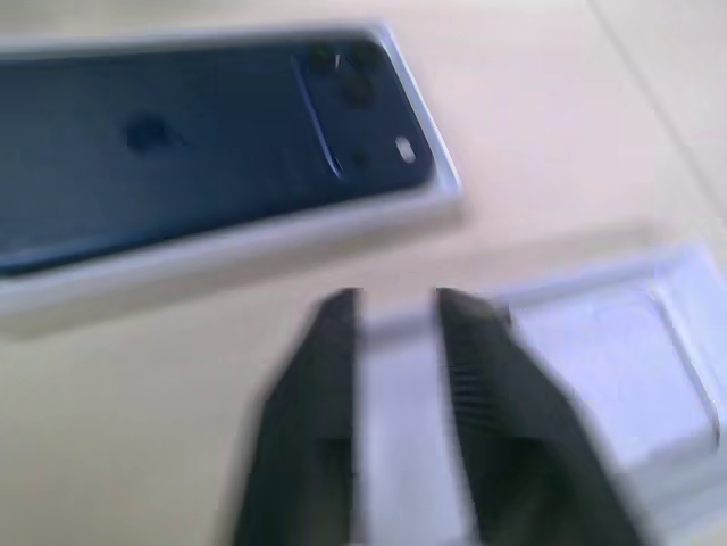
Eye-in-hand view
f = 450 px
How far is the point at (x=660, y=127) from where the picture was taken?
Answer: 21.7 cm
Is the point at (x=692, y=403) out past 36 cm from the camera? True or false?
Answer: False
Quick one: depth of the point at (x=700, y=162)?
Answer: 21.2 cm
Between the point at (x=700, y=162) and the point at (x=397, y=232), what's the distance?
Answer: 16.4 cm
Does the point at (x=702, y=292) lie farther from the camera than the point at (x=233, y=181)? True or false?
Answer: True
